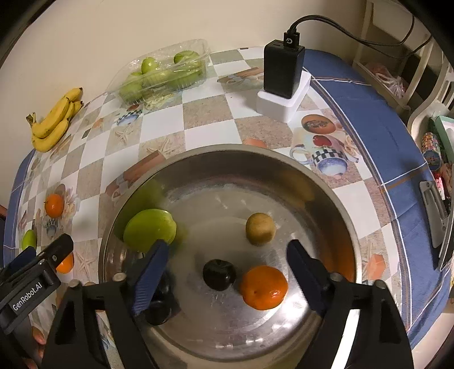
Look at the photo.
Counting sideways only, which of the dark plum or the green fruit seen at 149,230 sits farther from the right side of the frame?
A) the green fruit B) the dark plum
A)
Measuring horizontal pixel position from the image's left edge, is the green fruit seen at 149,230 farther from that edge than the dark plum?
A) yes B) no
B)
